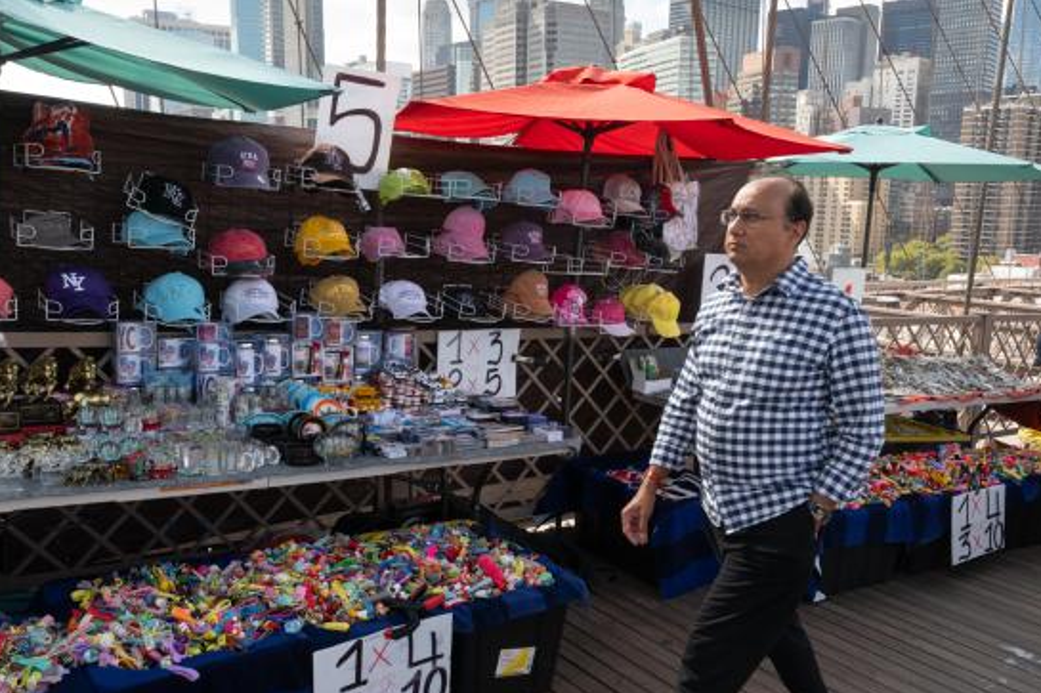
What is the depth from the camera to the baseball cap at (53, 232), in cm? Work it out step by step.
Edges: (13, 230), (93, 231)
True span parallel to the image plane ≈ 41.1 cm
Span in the image = √((93 - 13)² + (231 - 230)²) = 80 px
Focal length ≈ 890 px
Distance from the camera = focal length × true span / span in the image = 890 × 41.1 / 80 = 457.2 cm
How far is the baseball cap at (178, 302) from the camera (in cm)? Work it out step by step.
Edges: (139, 304), (208, 304)
True span parallel to the image plane ≈ 35.6 cm
Span in the image = 208 - 139 = 69 px
Distance from the camera = focal length × true span / span in the image = 890 × 35.6 / 69 = 459.2 cm
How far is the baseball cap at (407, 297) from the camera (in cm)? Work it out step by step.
Edges: (377, 300), (429, 300)
True span parallel to the image plane ≈ 31.0 cm
Span in the image = 429 - 377 = 52 px
Distance from the camera = focal length × true span / span in the image = 890 × 31.0 / 52 = 530.6 cm
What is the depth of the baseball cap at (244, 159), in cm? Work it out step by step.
Edges: (207, 164), (271, 164)
True span parallel to the image plane ≈ 33.9 cm
Span in the image = 271 - 207 = 64 px
Distance from the camera = focal length × true span / span in the image = 890 × 33.9 / 64 = 471.4 cm
